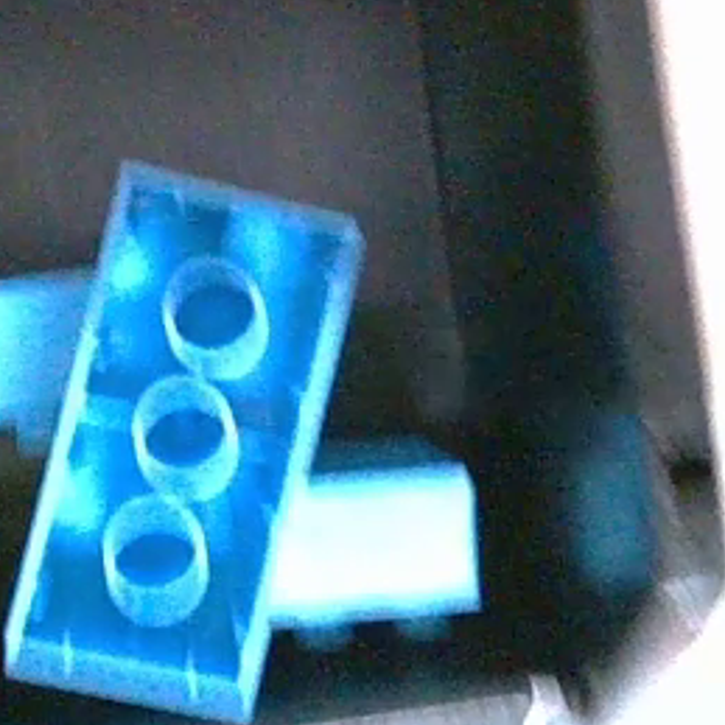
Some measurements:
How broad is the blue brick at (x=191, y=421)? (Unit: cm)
3.3 centimetres
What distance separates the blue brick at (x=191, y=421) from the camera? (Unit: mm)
147 millimetres
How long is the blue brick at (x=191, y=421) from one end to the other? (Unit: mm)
69 millimetres
